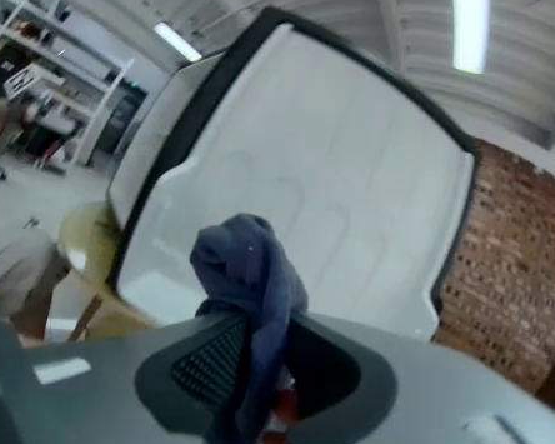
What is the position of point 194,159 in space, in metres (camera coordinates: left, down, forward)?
(0.085, -0.065, 0.178)

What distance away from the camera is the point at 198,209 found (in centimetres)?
18.7

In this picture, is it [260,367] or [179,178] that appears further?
[179,178]

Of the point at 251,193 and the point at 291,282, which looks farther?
the point at 251,193

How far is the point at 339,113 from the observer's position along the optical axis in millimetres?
186

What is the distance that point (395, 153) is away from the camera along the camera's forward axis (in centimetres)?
20.0

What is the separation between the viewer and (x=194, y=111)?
0.573 feet

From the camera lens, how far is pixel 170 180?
17.4 cm

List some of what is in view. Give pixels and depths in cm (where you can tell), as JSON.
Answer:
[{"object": "cloth", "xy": [248, 278], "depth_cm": 10.5}, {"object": "red brick wall", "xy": [540, 245]}]

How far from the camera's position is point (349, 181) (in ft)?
0.650

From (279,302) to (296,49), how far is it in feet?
0.874

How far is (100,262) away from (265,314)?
31.2cm

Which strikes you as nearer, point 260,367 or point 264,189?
point 260,367

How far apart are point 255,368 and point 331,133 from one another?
214 millimetres

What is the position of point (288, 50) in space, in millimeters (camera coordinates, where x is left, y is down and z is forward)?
(-15, -205, 179)

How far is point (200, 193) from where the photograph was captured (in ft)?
0.607

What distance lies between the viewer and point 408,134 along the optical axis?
19.9 centimetres

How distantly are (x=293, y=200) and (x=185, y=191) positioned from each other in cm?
11.4
